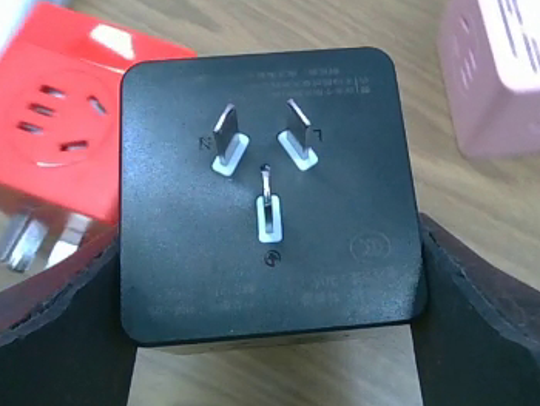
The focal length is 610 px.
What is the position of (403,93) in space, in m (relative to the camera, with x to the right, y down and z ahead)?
(0.055, -0.045, 0.245)

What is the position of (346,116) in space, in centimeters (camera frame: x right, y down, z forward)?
(1.6, -1.8, 12.8)

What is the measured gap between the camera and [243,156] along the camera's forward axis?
126 mm

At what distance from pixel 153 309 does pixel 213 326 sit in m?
0.01

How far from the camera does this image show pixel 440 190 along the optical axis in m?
0.23

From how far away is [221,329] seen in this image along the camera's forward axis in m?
0.12

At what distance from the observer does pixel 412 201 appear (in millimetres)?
123

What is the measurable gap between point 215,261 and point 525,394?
67 mm

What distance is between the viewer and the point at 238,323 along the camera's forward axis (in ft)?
0.39

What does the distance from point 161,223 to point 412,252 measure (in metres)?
0.05

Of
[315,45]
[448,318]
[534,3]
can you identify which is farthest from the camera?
[315,45]

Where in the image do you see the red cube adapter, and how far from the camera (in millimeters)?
[51,124], 176 millimeters

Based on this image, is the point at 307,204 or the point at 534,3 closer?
the point at 307,204

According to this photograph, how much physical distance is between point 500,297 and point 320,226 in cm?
4.0

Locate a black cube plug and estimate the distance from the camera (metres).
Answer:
(263, 195), 0.123 metres

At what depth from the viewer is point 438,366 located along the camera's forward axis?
0.11m

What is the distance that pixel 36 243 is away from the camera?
218 millimetres

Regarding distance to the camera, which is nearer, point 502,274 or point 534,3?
point 502,274

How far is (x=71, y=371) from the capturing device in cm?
10.4
